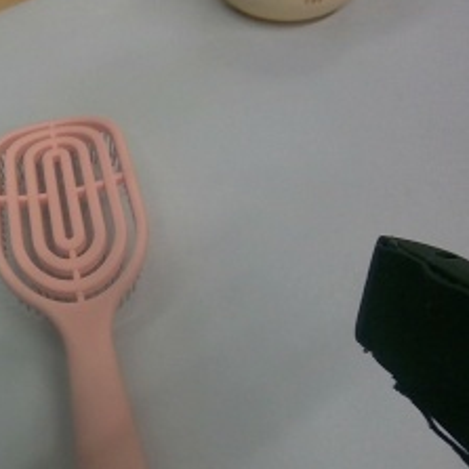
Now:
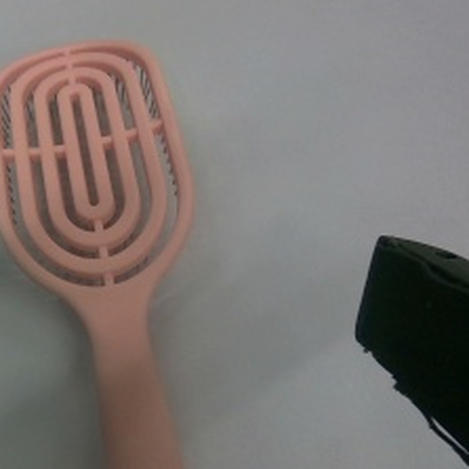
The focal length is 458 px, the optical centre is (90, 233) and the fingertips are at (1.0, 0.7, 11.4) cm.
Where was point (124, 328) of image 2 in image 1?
[93, 336]
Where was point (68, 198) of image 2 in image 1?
[48, 233]
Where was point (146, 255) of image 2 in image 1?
[111, 277]
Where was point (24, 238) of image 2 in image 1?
[13, 264]
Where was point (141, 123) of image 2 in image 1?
[108, 176]
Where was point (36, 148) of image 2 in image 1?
[24, 195]
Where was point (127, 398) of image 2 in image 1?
[93, 395]
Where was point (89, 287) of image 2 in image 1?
[65, 303]
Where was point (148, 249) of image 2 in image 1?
[112, 271]
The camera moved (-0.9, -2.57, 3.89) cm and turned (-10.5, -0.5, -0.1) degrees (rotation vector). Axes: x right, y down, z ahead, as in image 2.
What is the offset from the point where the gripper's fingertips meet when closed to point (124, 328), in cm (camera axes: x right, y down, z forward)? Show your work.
Same point in image 1: (93, 336)
Lens distortion: small
With the camera's turn undone = (93, 336) rotated by (10.5, 0.5, 0.1) degrees = (97, 250)
Disparity in y = 250 - 328 = -78 px
Pixels from centre = 250 - 233 = 17 px
Depth = (focal length * move down - pixels from centre * move ahead) / disparity = (458 * (-2.57) - 17 * 3.89) / (-78) = (-1177.06 - 66.13) / (-78) = -1243.19 / (-78) = 15.9 cm
Right of the camera = (x - centre x) * depth / focal length = (124 - 90) * 15.9 / 458 = 1.2 cm
Down from the camera = (y - centre y) * depth / focal length = (328 - 233) * 15.9 / 458 = 3.3 cm
From the fingertips = (right, down, depth) - fingertips = (1.2, 3.3, 15.9) - (1.0, 0.7, 11.4) = (0.2, 2.6, 4.5) cm
Between the fingers? no
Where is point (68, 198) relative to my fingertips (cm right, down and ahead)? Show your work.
Same point in image 1: (48, 233)
Lens distortion: small
With the camera's turn undone = (48, 233) rotated by (10.5, 0.5, 0.1) degrees = (51, 148)
Disparity in y = 148 - 198 = -50 px
Pixels from centre = 148 - 233 = -85 px
Depth = (focal length * move down - pixels from centre * move ahead) / disparity = (458 * (-2.57) - (-85) * 3.89) / (-50) = (-1177.06 - (-330.65)) / (-50) = -846.41 / (-50) = 16.9 cm
Right of the camera = (x - centre x) * depth / focal length = (68 - 90) * 16.9 / 458 = -0.8 cm
Down from the camera = (y - centre y) * depth / focal length = (198 - 233) * 16.9 / 458 = -1.3 cm
From the fingertips = (right, down, depth) - fingertips = (-0.8, -1.3, 16.9) - (1.0, 0.7, 11.4) = (-1.8, -2.0, 5.5) cm
Between the fingers? no
